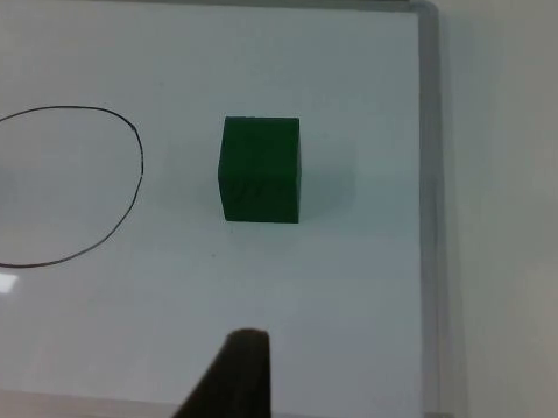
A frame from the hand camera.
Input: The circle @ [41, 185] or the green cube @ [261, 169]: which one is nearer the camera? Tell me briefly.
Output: the green cube
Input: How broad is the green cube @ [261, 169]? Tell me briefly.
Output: About 5.0 cm, judging by the image.
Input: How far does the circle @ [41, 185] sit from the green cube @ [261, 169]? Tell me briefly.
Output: Around 17.1 cm.
